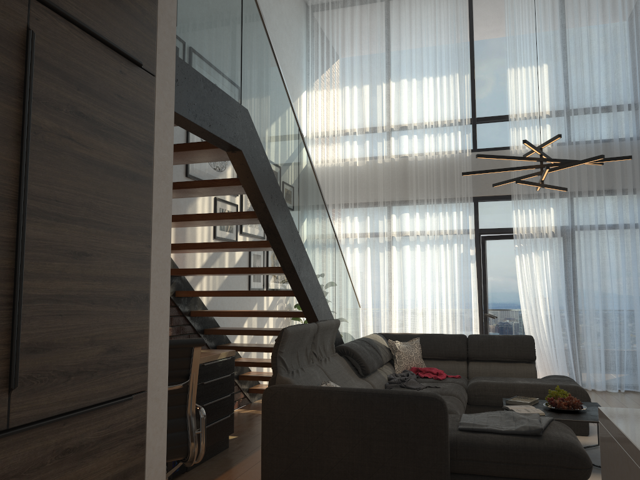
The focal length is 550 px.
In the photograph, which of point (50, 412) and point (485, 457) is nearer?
point (50, 412)

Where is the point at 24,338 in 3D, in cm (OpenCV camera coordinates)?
(-77, 26, 145)

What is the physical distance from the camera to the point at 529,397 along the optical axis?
14.3 feet

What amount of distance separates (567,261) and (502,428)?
4.39 m

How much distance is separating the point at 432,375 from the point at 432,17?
5092 millimetres

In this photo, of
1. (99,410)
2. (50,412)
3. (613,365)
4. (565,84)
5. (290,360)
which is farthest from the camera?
(565,84)

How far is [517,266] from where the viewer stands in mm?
7048

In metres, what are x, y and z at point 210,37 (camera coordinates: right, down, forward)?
(-0.58, -1.08, 2.94)

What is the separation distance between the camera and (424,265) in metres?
7.40

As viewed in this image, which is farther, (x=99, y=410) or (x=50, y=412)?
(x=99, y=410)

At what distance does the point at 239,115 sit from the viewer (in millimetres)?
3147

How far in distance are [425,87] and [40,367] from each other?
7023 mm

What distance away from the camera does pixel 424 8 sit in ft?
25.8

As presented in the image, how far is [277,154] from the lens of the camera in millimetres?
3843

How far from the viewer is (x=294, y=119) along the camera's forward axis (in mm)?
4198

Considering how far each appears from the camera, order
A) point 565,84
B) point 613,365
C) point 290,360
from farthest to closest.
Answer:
point 565,84 → point 613,365 → point 290,360

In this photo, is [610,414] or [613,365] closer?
[610,414]

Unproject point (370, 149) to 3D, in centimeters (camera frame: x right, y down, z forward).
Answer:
(71, -126, 775)

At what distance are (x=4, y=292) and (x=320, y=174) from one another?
22.0ft

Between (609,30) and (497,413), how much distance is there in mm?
5760

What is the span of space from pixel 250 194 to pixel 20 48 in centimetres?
202

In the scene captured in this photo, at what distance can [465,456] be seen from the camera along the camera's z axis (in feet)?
9.77

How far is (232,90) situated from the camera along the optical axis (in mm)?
3171
